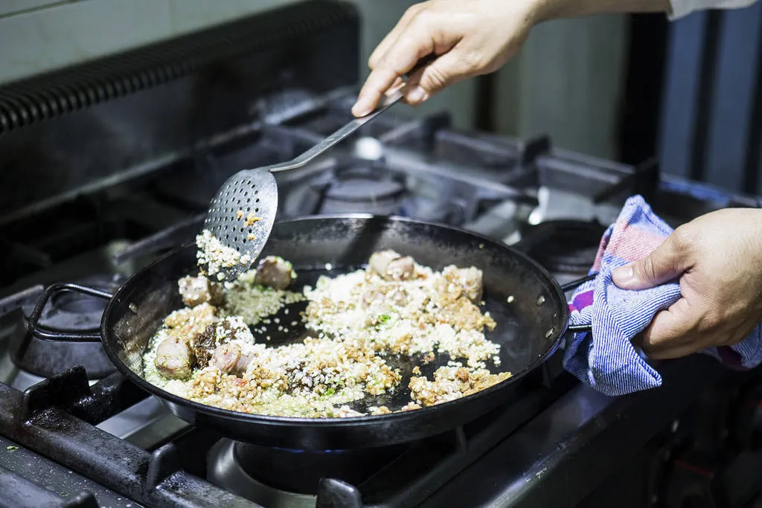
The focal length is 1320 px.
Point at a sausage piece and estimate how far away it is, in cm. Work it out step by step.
Pixel: (391, 265)
Opposite edges: (368, 259), (414, 271)
Size in pixels = sqrt((414 - 368)^2 + (271 - 259)^2) = 48 px
Real size: about 4.1 cm
Distance = focal length * real size / size in pixels = 1320 * 4.1 / 48 = 112.7 cm
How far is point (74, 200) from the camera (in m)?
1.273
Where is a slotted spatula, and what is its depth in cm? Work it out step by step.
Pixel: (259, 197)
Opposite edges: (199, 263), (433, 58)
Size in pixels = sqrt((433 - 199)^2 + (263 - 58)^2) = 311 px
Real size: about 24.8 cm
Distance = focal length * real size / size in pixels = 1320 * 24.8 / 311 = 105.3 cm
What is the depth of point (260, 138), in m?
1.438
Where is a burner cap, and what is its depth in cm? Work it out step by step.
Pixel: (563, 245)
Opposite edges: (518, 245), (599, 245)
Size in pixels = 599 - 518 = 81 px
Real size: about 7.3 cm
Distance = focal length * real size / size in pixels = 1320 * 7.3 / 81 = 119.0 cm
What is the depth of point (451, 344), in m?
1.053
